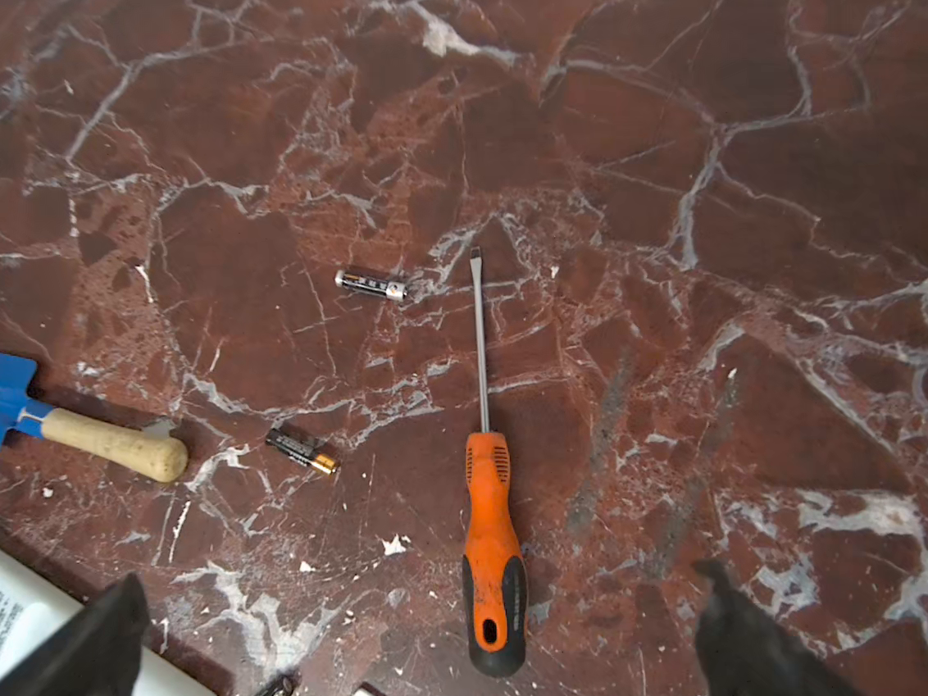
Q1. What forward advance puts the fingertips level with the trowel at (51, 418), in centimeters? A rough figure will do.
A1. about 20 centimeters

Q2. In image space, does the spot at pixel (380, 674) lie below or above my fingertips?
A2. below

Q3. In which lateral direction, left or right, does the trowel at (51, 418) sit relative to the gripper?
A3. left

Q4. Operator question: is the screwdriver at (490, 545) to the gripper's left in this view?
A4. no

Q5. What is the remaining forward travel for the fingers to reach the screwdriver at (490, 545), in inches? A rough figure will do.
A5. about 5 inches

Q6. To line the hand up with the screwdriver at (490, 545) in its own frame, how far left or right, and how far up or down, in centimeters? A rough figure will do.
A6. right: 4 centimeters and down: 13 centimeters

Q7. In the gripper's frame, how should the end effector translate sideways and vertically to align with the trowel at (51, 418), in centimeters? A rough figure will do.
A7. left: 21 centimeters and down: 12 centimeters

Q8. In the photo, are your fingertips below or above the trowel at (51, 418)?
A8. below

